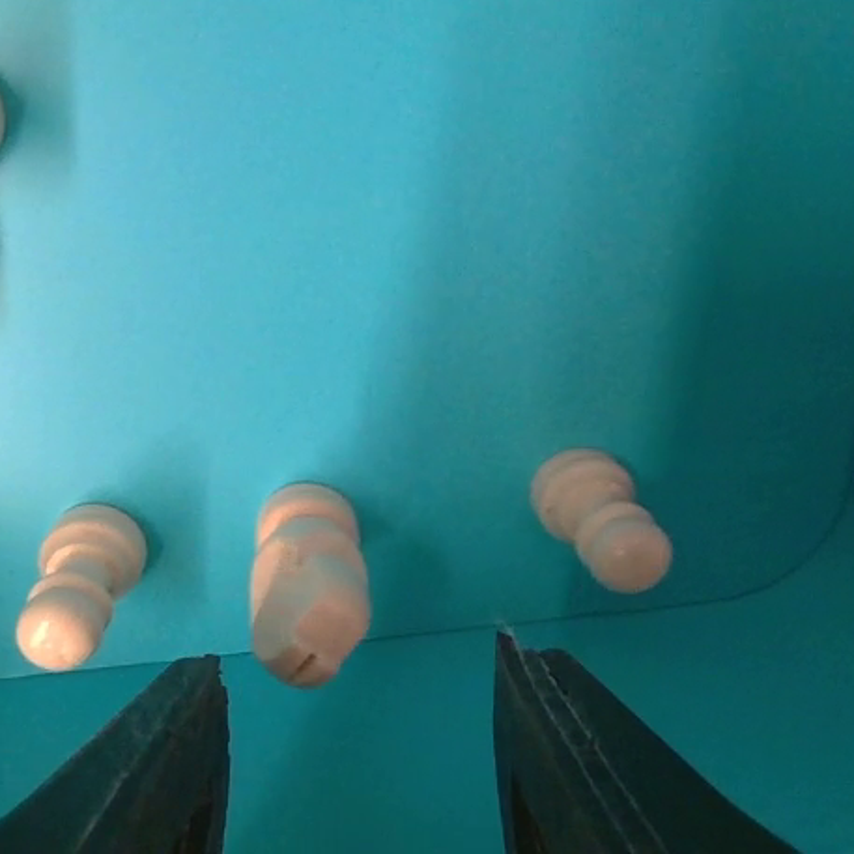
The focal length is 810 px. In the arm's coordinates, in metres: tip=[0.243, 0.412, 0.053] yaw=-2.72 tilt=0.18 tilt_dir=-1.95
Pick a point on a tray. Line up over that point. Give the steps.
Tray: pixel (688, 238)
Where the gripper would land: (368, 646)
Gap right in the image ≈ 0.053 m
Gap up in the image ≈ 0.048 m
Image right, in the arm's axes = (cos(yaw), sin(yaw)) = (cos(-2.72), sin(-2.72)) = (-0.912, -0.409)
Image up, in the arm's axes = (-sin(yaw), cos(yaw)) = (0.409, -0.912)
Move = gap right · image right + gap up · image up = 0.053 · (-0.912, -0.409) + 0.048 · (0.409, -0.912) = (-0.029, -0.065) m
New position = tip + move = (0.243, 0.412) + (-0.029, -0.065) = (0.214, 0.347) m
Distance to move = √((-0.029)² + (-0.065)²) = 0.071 m
Lined up already (within 0.02 m)? 0.071 ≥ 0.02, so no
